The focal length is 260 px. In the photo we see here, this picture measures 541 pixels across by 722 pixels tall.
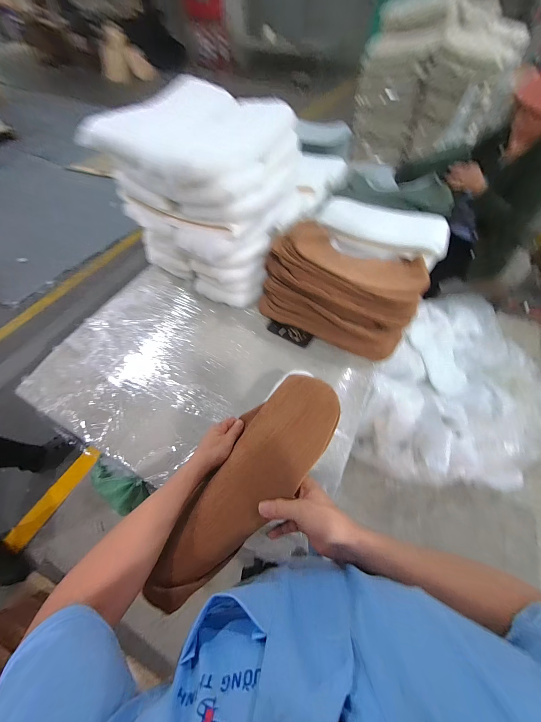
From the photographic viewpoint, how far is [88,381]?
80.4cm

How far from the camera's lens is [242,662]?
0.206m

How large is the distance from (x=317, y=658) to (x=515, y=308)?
258.4 cm

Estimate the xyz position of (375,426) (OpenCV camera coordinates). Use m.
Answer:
(0.475, 0.294, 1.158)

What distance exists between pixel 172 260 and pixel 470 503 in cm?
174.6

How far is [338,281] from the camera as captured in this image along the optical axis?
779 millimetres

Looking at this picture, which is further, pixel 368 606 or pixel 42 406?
pixel 42 406

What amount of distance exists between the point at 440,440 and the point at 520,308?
1587 millimetres

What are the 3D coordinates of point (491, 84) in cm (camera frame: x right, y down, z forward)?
(138.1, -173.0, 160.7)

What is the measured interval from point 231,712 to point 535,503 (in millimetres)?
1659

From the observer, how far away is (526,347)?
1876 millimetres

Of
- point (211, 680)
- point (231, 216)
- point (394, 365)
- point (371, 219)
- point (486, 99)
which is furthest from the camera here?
point (486, 99)

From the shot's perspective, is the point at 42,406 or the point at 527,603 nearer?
the point at 527,603

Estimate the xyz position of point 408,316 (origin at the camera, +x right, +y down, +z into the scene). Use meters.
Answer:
(0.413, -0.133, 0.769)

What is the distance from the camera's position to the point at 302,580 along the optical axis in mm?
324

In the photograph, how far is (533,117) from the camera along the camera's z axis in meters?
1.074

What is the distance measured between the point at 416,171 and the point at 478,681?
1.594m

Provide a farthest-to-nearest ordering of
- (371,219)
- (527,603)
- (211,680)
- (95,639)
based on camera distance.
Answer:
(371,219) > (527,603) > (95,639) > (211,680)

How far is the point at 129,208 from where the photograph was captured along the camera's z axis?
849 millimetres

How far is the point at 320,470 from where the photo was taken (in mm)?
683

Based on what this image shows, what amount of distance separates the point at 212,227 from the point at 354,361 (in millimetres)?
588

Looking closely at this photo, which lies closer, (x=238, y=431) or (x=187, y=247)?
(x=238, y=431)

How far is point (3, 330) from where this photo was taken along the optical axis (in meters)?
2.019
